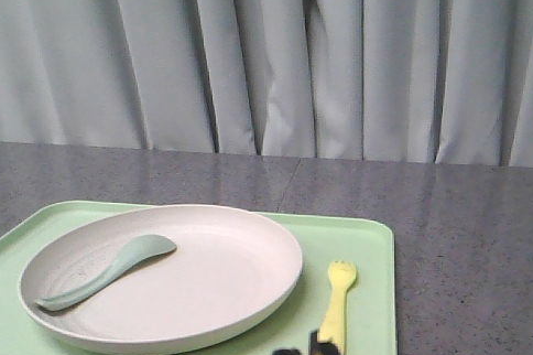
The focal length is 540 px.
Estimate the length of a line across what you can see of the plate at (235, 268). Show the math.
Physical size ≈ 21.3 cm
Edge pixels: (23, 306), (302, 255)
Size in pixels = √((302 − 23)² + (306 − 255)²) = 284 px
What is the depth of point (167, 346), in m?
0.353
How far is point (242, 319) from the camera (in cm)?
36.8
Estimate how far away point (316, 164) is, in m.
0.762
